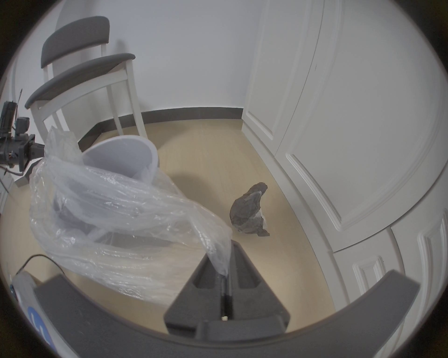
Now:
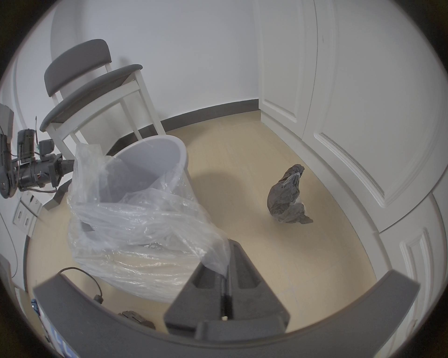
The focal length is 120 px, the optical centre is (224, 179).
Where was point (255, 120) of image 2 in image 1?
[236, 128]
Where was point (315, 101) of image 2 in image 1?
[293, 124]
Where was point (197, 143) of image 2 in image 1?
[175, 142]
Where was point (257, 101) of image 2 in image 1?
[241, 110]
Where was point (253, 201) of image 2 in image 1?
[219, 208]
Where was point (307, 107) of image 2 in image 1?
[285, 128]
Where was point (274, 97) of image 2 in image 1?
[258, 111]
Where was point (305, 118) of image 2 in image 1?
[281, 137]
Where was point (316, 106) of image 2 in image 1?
[293, 129]
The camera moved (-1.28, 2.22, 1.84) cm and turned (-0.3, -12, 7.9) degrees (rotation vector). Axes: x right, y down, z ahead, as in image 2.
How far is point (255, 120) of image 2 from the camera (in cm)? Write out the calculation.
Same point in image 1: (236, 128)
Lens distortion: too large to triangulate
Depth by eye ≈ 75.1 cm
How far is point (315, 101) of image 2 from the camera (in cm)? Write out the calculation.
Same point in image 1: (293, 124)
Lens distortion: too large to triangulate
Depth by eye ≈ 27.0 cm
